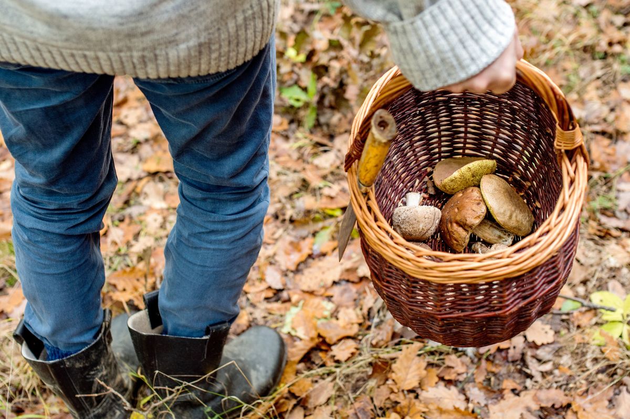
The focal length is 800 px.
Planning a pinch grasp on the foraging knife: how wide is it? Round it.

3 centimetres

Work out how far the pile of mushrooms in basket is from the camera's viewpoint. Round it.

117 centimetres

Work out how far the yellow-green mushroom cap at [506, 205] is from the pile of mushrooms in basket at [466, 208]. Round it.

6 centimetres

The yellow-green mushroom cap at [506, 205] — depth? Round it.

116 centimetres

Decide: the yellow-green mushroom cap at [506, 205] or the foraging knife, larger in actual size.

the foraging knife

I want to know how far the mushroom at [462, 217] is from the camera. Round it.

117 centimetres

If you measured the pile of mushrooms in basket with a tape, what would you get along its longest side? Round it.

20 centimetres

